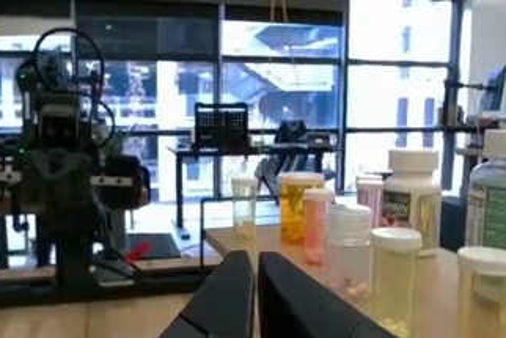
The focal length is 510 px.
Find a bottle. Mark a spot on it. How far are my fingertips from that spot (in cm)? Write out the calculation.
Where the fingertips would meet: pixel (264, 276), depth ≈ 10.9 cm
Bottle: pixel (412, 189), depth ≈ 42.3 cm
Forward = object depth - fingertip depth = 42.3 - 10.9 = 31.4 cm
Right of the fingertips ≈ 15.4 cm
Down from the fingertips ≈ -1.9 cm
Distance = √(forward² + right² + down²) = √(31.4² + 15.4² + (-1.9)²) = 35.0 cm
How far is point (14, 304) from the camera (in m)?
0.716
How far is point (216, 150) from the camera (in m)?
4.396
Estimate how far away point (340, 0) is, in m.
4.885
